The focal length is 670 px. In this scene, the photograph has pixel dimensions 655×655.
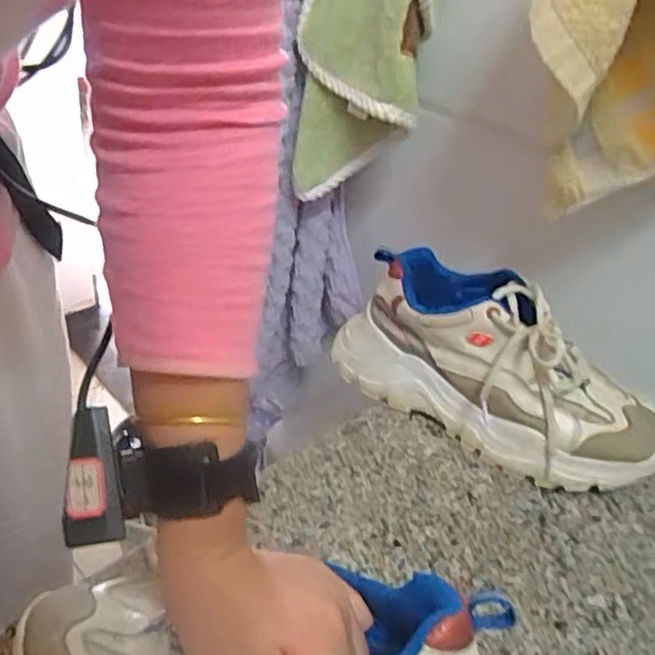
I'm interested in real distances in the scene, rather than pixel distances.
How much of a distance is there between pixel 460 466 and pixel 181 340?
1.045 ft

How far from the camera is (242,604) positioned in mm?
298

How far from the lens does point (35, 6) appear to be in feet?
0.656

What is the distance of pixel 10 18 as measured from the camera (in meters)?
0.195

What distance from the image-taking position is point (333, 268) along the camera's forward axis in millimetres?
823

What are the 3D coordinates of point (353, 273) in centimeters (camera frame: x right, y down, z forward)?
(1.7, -6.1, 81.5)

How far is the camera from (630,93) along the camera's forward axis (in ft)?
1.667

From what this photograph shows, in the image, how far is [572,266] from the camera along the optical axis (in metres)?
0.697

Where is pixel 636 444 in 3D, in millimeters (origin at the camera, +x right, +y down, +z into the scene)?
(215, 88, 539)

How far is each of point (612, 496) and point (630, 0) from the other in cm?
34.5

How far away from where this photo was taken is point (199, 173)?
0.989ft

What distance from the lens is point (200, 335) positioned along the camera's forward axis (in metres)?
0.307

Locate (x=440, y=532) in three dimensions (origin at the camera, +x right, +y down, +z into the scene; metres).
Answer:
(0.072, 0.149, 0.497)

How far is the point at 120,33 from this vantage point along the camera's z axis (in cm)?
28.0
